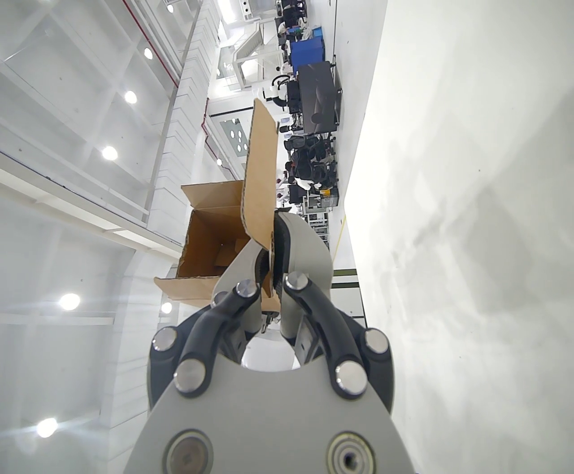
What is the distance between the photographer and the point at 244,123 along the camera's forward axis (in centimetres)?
593.0

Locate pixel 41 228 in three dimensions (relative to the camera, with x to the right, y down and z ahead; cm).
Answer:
(-334.2, -2.9, 285.6)

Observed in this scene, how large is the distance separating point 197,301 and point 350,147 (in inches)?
116.96

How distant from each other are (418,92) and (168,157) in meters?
4.914

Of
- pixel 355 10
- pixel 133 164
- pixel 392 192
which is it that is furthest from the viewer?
pixel 133 164

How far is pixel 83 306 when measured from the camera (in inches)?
127.24

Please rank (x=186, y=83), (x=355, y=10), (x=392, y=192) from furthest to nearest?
1. (x=186, y=83)
2. (x=355, y=10)
3. (x=392, y=192)

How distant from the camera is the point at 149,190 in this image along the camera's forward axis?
13.729 feet

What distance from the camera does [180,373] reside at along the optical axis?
0.056 meters

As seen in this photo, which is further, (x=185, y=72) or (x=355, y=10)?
(x=185, y=72)

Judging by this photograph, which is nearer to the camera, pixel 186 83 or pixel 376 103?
pixel 376 103

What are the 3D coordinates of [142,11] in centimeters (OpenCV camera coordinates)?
(-280.7, -460.2, 405.3)

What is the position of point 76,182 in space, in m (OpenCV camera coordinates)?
(-3.064, -0.730, 3.142)

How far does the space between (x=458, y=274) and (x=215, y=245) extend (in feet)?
0.800

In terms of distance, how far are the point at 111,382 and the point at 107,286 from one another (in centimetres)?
149.9

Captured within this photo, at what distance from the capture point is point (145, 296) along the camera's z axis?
148.79 inches

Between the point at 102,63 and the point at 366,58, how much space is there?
14.806 ft

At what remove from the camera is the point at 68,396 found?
107.93 inches

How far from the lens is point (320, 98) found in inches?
109.86

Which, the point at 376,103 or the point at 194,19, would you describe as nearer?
the point at 376,103

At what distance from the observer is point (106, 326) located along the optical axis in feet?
11.071

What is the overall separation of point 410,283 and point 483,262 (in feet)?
0.486

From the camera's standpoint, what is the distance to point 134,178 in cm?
403.3
